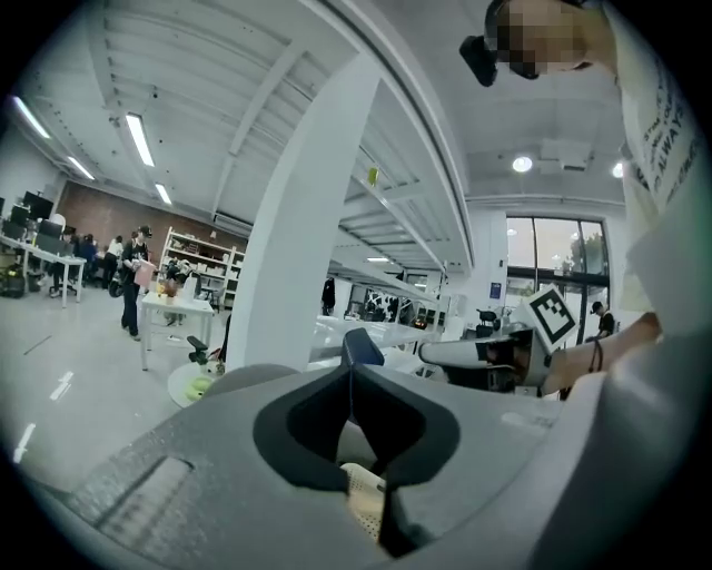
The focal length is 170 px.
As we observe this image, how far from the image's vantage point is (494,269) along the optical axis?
3860 mm

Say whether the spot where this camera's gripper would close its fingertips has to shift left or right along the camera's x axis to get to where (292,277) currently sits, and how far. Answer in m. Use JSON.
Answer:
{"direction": "left", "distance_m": 0.182}

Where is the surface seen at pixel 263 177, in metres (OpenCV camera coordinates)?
(-1.472, -1.719, 2.291)

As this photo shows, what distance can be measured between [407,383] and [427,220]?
3303 millimetres

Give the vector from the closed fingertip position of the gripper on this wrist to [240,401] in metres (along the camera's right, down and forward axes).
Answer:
(-0.053, -0.005, -0.058)

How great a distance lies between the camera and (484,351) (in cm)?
14.7

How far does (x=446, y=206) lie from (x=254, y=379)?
96.80 inches

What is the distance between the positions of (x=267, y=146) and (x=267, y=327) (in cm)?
236.9

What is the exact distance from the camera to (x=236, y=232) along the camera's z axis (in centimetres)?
416.9

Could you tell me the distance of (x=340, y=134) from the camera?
0.524m

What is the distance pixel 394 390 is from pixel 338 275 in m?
1.422

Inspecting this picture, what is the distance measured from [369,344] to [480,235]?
5.200m

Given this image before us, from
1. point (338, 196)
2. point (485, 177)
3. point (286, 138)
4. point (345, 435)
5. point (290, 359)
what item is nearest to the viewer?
point (345, 435)

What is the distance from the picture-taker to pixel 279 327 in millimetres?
442

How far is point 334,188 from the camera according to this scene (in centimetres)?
53.6

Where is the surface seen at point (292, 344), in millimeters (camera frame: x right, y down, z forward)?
(-184, 187, 473)

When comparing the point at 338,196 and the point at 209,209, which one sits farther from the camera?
the point at 209,209

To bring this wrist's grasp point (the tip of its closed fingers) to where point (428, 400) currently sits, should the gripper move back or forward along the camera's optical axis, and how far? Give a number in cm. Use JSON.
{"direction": "back", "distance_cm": 5.5}

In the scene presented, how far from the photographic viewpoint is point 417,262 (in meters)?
2.016

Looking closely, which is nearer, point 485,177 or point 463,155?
point 463,155

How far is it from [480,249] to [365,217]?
4.637 meters

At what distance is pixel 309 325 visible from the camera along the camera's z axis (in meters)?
0.516

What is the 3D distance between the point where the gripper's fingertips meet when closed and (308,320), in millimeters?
432

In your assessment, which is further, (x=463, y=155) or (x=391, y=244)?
(x=463, y=155)

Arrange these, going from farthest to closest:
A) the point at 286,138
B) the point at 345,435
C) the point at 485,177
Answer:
1. the point at 485,177
2. the point at 286,138
3. the point at 345,435

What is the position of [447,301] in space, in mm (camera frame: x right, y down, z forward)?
(2674, 526, 4379)

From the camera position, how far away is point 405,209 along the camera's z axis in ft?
8.746
